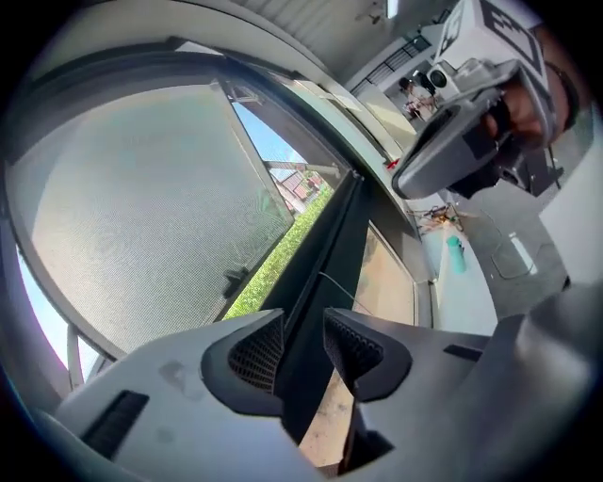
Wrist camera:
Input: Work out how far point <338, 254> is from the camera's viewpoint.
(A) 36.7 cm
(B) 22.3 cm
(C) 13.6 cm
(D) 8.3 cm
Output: B
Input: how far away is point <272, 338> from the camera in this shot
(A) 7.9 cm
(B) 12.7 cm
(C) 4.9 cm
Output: A
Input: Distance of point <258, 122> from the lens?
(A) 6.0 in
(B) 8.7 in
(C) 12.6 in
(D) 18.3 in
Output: D
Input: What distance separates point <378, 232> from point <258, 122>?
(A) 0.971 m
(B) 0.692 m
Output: B
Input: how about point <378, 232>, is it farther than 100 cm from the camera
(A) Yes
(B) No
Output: B
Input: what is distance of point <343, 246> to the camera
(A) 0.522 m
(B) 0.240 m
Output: B
